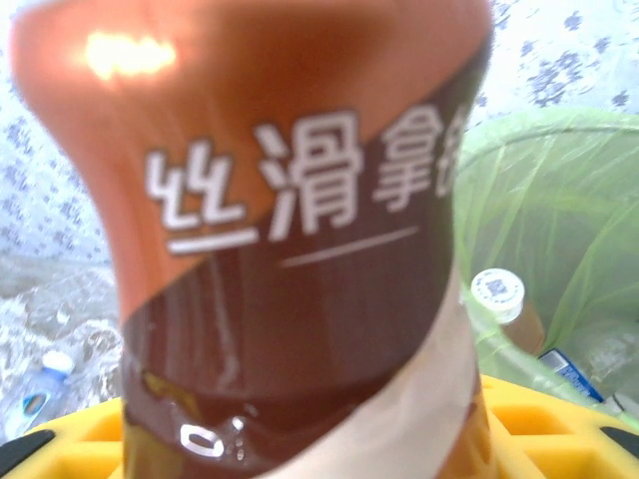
1. Work out which of point (589, 426) and point (558, 361) is closer to the camera.
point (589, 426)
2. Could you estimate how far point (4, 155) is from the camera? In centimeters, please. Round it. Leave out the unit.
55
3. Tell me by how much point (55, 219) is farther from the camera than point (584, 27). In centimeters, please. Round it. Leave out the unit.
32
4. Please determine how far apart point (558, 361) and point (622, 315) are. In centimeters, please. Round it. Leave out the unit.
8
